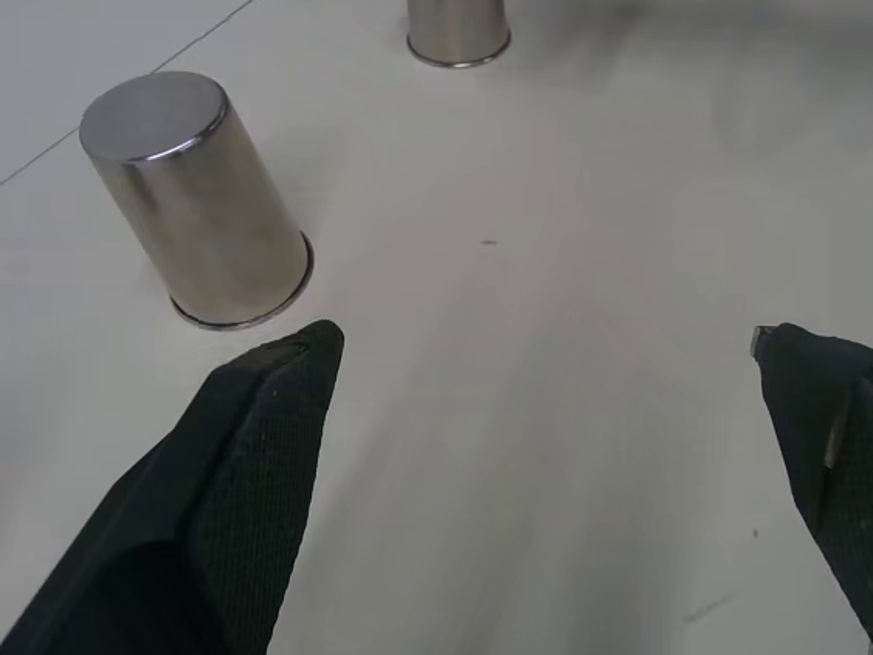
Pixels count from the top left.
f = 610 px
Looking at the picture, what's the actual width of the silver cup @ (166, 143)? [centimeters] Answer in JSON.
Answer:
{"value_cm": 4.7}
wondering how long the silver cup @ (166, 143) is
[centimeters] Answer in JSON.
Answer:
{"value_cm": 9.5}
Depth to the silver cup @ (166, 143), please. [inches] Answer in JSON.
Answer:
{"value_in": 7.3}
